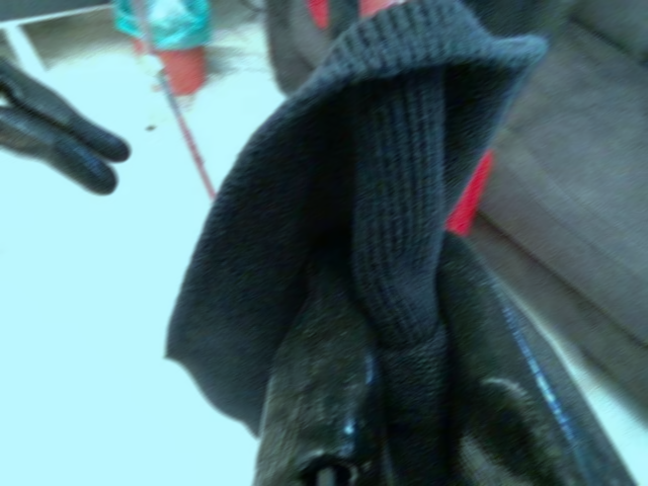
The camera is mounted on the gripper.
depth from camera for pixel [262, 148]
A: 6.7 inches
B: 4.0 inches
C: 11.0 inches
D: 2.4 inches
D
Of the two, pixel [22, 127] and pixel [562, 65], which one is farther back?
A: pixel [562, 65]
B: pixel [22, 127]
A
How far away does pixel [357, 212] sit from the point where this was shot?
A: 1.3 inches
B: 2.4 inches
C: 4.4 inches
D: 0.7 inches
B
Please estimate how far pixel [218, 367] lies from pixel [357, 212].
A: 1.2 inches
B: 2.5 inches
B
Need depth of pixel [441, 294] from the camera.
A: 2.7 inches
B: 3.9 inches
A
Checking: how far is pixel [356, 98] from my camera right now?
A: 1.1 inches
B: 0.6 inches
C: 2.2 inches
C
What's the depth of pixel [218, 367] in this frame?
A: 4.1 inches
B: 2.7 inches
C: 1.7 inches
A
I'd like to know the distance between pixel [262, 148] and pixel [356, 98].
0.6 inches
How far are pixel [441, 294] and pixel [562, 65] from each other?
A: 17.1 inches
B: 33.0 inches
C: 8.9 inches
B
